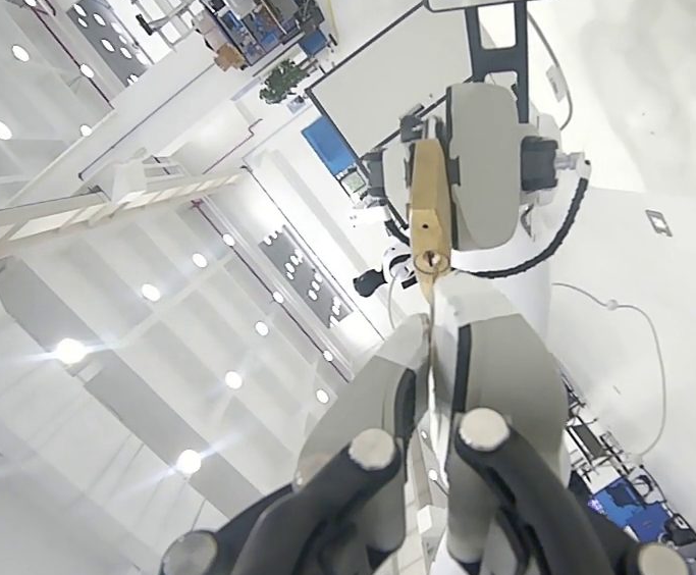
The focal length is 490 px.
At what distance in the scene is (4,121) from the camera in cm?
458.7

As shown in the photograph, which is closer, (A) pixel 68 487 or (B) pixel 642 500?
(A) pixel 68 487

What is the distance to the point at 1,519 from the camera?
328.4cm

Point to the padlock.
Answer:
(424, 211)

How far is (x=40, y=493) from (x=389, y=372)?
432.7cm

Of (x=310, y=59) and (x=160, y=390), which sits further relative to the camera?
(x=310, y=59)

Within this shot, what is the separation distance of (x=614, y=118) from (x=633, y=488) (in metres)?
4.836

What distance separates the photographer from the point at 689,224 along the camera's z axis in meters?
1.760

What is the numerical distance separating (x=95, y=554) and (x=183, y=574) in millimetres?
4349

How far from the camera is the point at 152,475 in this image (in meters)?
4.078

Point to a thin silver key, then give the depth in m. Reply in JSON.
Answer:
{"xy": [431, 336], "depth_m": 0.116}

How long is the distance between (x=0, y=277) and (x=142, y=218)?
5.815ft

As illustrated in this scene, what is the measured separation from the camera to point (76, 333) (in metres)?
4.359

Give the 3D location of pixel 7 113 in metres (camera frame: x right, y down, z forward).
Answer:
(-3.079, -1.592, 4.675)

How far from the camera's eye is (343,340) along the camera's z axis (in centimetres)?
657.8

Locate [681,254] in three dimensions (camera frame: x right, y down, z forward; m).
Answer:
(1.424, -0.154, 1.931)

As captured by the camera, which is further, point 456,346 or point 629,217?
point 629,217

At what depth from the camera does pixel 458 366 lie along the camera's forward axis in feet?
0.322

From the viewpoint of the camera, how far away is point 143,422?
14.449ft
